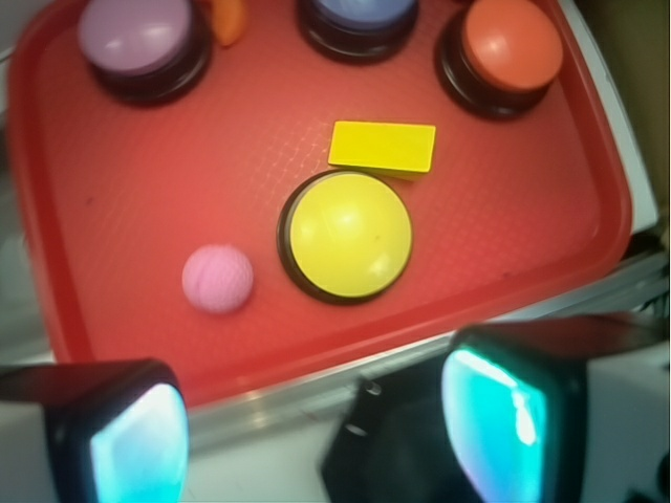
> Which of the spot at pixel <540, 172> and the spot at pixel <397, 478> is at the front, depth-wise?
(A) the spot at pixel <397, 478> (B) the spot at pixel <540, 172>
(A) the spot at pixel <397, 478>
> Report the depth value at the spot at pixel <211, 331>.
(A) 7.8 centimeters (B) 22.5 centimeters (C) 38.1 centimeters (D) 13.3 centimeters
(B) 22.5 centimeters
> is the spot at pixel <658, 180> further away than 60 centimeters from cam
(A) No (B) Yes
(A) No
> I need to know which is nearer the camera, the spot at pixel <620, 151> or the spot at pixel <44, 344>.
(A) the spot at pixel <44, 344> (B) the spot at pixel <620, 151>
(A) the spot at pixel <44, 344>
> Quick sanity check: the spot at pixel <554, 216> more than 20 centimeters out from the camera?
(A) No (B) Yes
(B) Yes
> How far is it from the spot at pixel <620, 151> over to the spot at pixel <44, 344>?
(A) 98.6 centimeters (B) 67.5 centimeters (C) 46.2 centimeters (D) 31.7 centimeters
(C) 46.2 centimeters
